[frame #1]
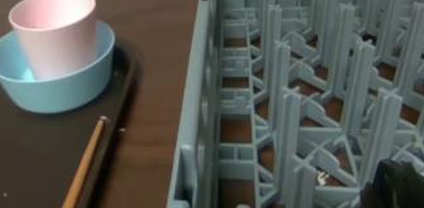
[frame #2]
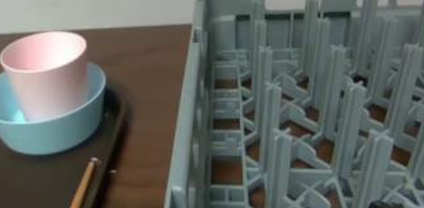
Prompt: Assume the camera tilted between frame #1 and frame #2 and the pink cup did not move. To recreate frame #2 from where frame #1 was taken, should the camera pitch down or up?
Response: up

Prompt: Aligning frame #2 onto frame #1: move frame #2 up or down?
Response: up

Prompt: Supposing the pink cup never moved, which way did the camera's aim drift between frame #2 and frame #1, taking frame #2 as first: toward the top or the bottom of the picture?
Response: the bottom

